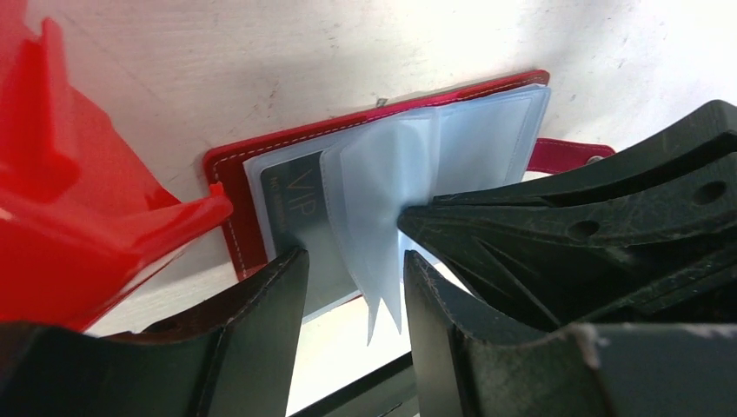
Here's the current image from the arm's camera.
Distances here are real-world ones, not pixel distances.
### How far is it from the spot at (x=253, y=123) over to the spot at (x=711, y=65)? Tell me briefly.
Roughly 35.4 centimeters in a straight line.

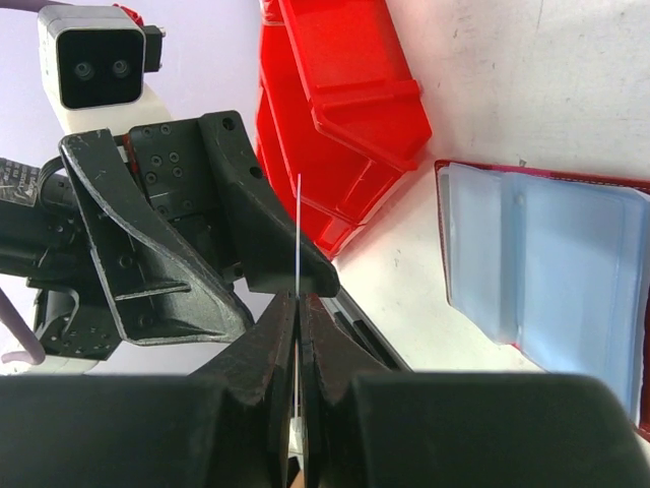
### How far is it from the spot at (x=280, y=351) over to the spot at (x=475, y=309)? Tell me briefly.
Roughly 20.4 centimeters in a straight line.

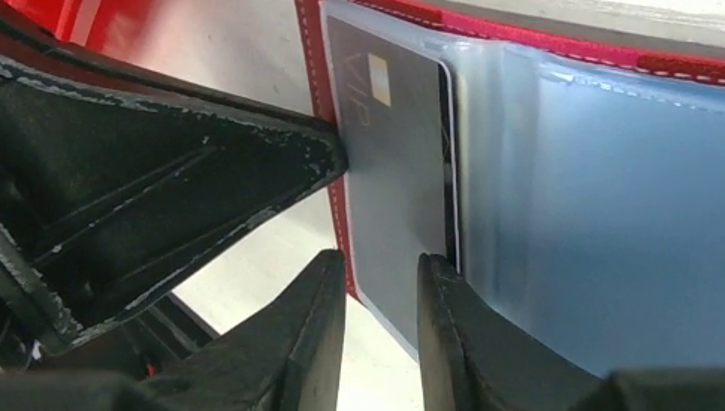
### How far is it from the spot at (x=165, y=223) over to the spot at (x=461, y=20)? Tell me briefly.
Roughly 9.0 centimeters in a straight line.

